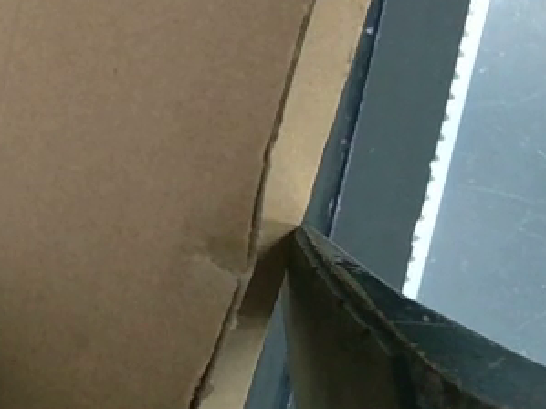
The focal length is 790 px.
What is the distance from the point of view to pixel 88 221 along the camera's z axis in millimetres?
100

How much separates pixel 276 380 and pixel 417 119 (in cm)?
15.1

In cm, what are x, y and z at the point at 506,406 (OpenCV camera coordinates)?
(2.0, 1.8, 7.8)

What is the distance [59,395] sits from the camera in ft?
0.335

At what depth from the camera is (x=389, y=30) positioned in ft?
1.342

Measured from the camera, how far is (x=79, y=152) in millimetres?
101

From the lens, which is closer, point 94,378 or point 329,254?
point 94,378

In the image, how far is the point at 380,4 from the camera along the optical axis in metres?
0.404

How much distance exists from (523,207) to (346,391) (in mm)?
388

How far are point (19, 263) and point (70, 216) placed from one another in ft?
0.037

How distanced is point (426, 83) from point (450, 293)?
0.383 feet

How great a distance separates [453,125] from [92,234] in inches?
14.30

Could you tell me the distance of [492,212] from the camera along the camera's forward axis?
1.531ft

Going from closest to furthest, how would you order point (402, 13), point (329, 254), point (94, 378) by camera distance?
1. point (94, 378)
2. point (329, 254)
3. point (402, 13)

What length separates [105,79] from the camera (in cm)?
9.9

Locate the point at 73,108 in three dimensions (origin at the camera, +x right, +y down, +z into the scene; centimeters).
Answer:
(-2.6, -1.3, 10.1)

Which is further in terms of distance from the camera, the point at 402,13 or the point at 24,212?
the point at 402,13

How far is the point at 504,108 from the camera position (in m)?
0.458

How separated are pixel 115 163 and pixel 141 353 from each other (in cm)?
2.4

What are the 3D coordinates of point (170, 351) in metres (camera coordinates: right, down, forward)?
(-0.013, 0.018, 0.097)

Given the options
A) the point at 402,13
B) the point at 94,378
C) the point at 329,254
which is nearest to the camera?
the point at 94,378

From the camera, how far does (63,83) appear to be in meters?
0.102
